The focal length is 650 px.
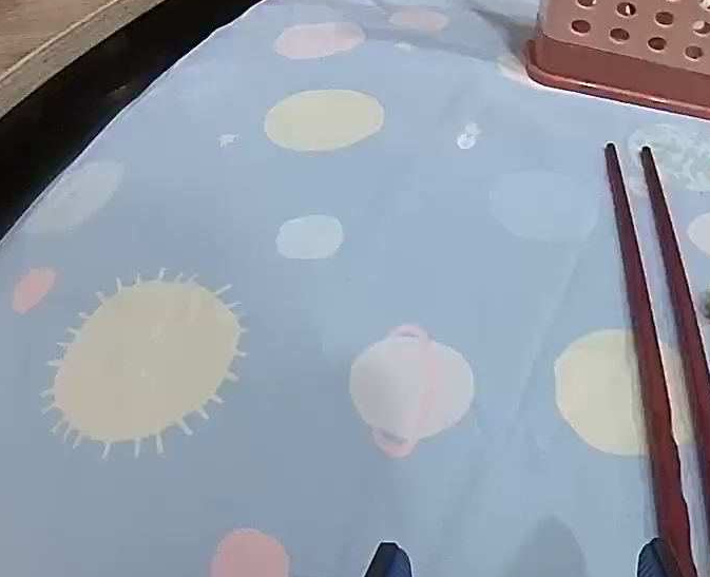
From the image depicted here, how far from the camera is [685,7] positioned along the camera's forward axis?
260mm

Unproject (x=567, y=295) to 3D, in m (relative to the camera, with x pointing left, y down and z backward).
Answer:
(-0.068, 0.002, -0.201)

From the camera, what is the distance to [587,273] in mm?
208

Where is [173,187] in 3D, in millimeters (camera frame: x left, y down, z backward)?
(75, -42, -258)

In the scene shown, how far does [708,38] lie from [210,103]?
24.1 cm

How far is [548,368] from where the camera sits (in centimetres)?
18.1

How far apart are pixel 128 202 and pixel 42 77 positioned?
109mm

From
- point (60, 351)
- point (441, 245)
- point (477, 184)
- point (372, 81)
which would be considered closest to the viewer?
point (60, 351)

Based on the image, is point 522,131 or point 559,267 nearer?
point 559,267

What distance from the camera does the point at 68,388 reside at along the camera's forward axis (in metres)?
0.189

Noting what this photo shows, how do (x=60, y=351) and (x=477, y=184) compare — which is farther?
(x=477, y=184)

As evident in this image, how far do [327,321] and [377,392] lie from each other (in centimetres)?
3.2

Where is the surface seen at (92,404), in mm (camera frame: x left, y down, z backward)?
(81, 31, -183)

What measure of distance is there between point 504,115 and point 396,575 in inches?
8.90

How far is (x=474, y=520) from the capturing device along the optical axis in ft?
0.489

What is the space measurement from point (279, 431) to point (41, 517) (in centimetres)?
7.4

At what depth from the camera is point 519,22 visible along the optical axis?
1.204ft

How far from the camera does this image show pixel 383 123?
0.279 m

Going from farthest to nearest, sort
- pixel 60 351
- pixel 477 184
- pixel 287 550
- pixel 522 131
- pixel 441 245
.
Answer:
pixel 522 131 → pixel 477 184 → pixel 441 245 → pixel 60 351 → pixel 287 550

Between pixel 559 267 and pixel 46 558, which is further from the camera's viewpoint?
pixel 559 267

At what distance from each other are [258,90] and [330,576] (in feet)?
0.785

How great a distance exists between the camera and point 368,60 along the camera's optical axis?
1.065ft

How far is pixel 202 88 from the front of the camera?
319mm
